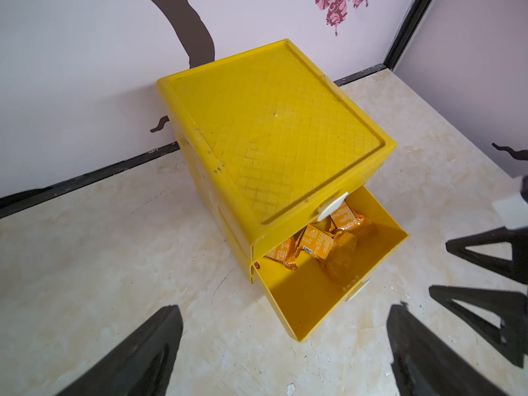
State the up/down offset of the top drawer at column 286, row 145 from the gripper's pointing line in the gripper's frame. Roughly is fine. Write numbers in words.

twenty-six millimetres up

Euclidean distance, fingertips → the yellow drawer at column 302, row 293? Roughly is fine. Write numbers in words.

two hundred ten millimetres

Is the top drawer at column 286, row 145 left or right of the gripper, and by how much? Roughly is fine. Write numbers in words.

eight millimetres right

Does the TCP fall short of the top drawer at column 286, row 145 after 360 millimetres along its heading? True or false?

false

